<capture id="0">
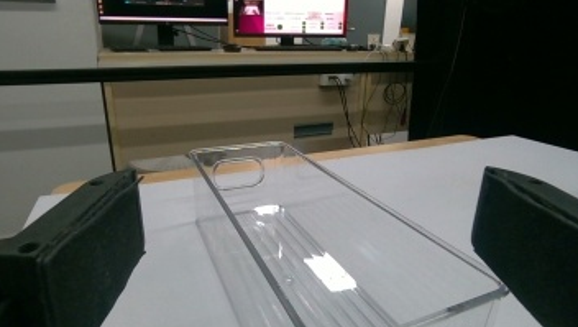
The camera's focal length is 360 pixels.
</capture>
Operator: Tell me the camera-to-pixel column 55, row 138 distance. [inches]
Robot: 49.4 inches.
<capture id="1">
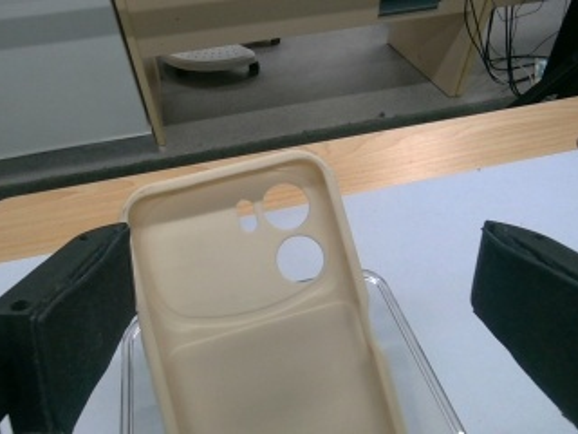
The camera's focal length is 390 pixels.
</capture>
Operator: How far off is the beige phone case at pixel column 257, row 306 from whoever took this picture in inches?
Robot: 5.9 inches.
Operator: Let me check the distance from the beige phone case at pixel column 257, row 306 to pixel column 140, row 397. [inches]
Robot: 4.0 inches.
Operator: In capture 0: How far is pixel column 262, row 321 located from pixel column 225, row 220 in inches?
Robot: 2.5 inches.
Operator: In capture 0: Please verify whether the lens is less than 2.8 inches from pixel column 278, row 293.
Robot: No.
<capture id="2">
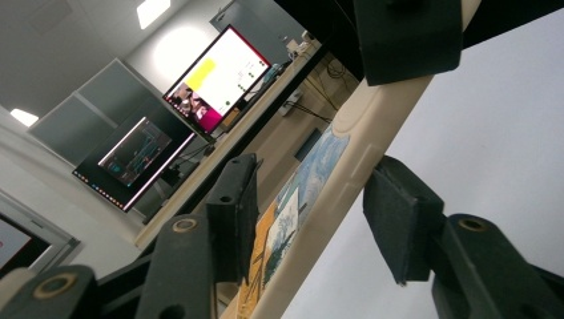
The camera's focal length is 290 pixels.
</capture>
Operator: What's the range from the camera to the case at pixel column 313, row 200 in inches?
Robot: 4.1 inches.
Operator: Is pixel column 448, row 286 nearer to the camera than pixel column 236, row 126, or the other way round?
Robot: Pixel column 448, row 286.
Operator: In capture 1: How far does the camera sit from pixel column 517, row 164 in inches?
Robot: 12.6 inches.
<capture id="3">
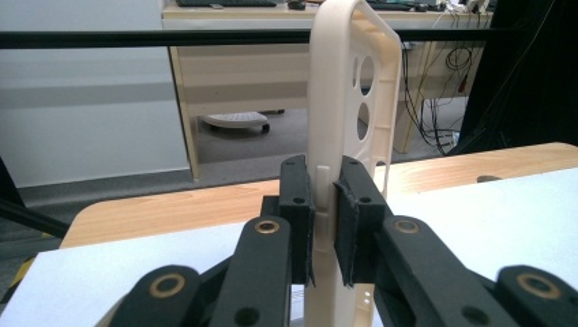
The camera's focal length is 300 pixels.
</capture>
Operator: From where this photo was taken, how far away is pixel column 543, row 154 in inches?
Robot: 19.7 inches.
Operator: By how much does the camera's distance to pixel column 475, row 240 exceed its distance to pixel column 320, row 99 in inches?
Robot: 8.7 inches.
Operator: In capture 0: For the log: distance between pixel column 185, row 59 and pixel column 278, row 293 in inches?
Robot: 53.9 inches.
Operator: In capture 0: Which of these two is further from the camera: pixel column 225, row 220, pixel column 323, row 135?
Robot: Pixel column 323, row 135.
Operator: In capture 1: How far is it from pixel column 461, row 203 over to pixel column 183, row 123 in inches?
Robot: 54.2 inches.
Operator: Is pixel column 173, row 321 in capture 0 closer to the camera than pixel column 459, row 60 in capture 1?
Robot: Yes.
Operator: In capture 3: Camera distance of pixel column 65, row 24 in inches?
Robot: 39.1 inches.
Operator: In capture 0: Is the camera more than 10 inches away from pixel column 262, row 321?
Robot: No.
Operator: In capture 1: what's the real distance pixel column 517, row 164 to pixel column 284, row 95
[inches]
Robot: 55.7 inches.
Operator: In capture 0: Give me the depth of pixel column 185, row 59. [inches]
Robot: 54.0 inches.
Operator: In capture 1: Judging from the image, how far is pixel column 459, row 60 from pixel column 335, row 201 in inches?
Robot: 64.9 inches.
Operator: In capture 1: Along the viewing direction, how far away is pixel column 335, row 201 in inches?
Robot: 5.8 inches.
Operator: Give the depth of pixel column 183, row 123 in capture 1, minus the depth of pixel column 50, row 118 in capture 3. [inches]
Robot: 14.8 inches.
